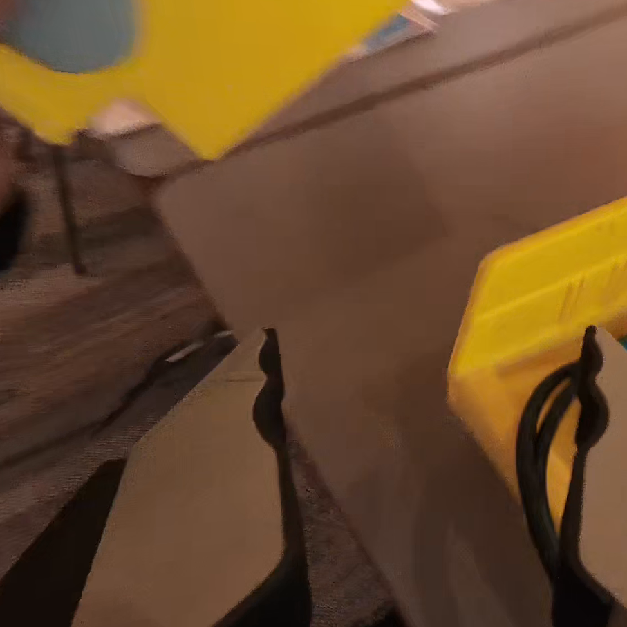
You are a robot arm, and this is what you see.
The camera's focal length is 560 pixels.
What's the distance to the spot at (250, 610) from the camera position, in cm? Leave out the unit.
6.6

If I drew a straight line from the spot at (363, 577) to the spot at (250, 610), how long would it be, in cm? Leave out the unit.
96.2

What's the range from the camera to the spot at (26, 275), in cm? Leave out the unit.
155.1

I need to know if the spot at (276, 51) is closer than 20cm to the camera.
Yes.

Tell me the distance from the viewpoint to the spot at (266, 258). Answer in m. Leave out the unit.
0.352

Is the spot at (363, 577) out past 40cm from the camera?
Yes.

